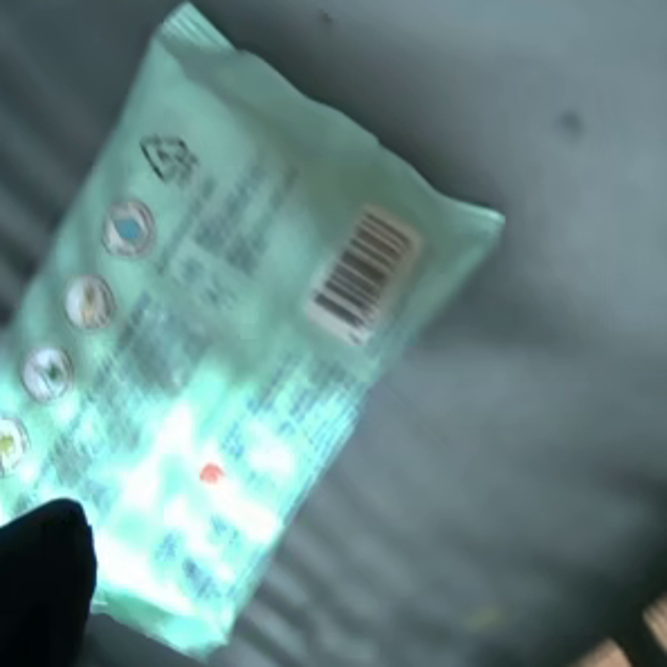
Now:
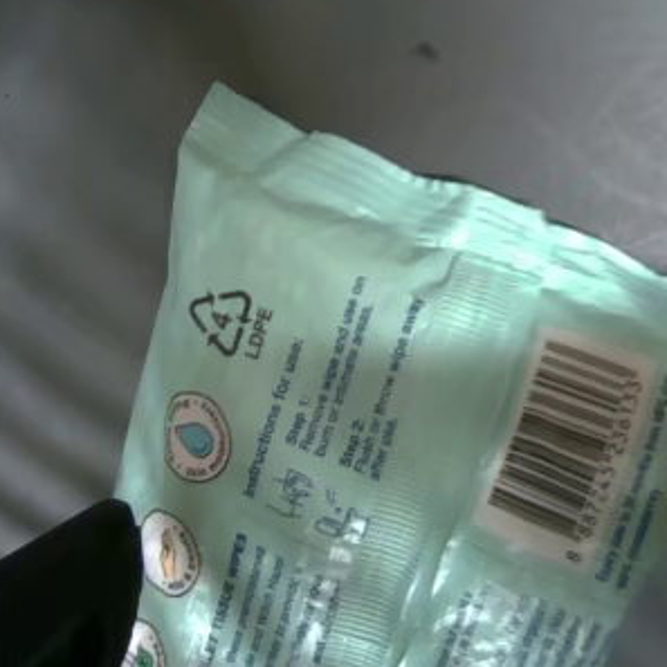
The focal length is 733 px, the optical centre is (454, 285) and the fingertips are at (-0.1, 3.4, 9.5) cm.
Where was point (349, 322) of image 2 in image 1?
[250, 176]
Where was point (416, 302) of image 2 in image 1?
[293, 172]
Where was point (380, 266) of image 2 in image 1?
[275, 145]
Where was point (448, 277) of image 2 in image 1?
[314, 162]
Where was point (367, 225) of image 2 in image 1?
[270, 119]
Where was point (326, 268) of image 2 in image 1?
[240, 139]
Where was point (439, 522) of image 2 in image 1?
[280, 307]
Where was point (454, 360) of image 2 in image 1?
[310, 211]
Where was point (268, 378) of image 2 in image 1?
[189, 200]
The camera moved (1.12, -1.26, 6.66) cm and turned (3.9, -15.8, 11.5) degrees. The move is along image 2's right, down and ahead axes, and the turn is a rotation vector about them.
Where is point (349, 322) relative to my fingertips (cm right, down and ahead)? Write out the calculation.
Same point in image 1: (250, 176)
Lens distortion: small
With the camera's turn undone = (250, 176) rotated by (-3.9, 15.8, -11.5) degrees = (445, 251)
Disparity in x = 445 − 349 = 96 px
Pixels from centre = 445 − 454 = -9 px
Depth = (focal length × move right − pixels from centre × move ahead) / disparity = (733 × 1.12 − (-9) × 6.66) / 96 = (820.96 − (-59.94)) / 96 = 880.9 / 96 = 9.2 cm
Right of the camera = (x − centre x) × depth / focal length = (349 − 454) × 9.2 / 733 = -1.3 cm
Down from the camera = (y − centre y) × depth / focal length = (322 − 285) × 9.2 / 733 = 0.5 cm
Offset = (right, down, depth) − fingertips = (-1.3, 0.5, 9.2) − (-0.1, 3.4, 9.5) = (-1.2, -2.9, -0.3) cm
Between the fingers? no
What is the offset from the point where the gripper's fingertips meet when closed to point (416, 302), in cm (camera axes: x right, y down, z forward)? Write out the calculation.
Same point in image 1: (293, 172)
Lens distortion: small
With the camera's turn undone = (293, 172) rotated by (-3.9, 15.8, -11.5) degrees = (483, 238)
Disparity in x = 483 − 416 = 67 px
Pixels from centre = 483 − 454 = 29 px
Depth = (focal length × move right − pixels from centre × move ahead) / disparity = (733 × 1.12 − 29 × 6.66) / 67 = (820.96 − 193.14) / 67 = 627.82 / 67 = 9.4 cm
Right of the camera = (x − centre x) × depth / focal length = (416 − 454) × 9.4 / 733 = -0.5 cm
Down from the camera = (y − centre y) × depth / focal length = (302 − 285) × 9.4 / 733 = 0.2 cm
Offset = (right, down, depth) − fingertips = (-0.5, 0.2, 9.4) − (-0.1, 3.4, 9.5) = (-0.4, -3.2, -0.1) cm
Between the fingers? no
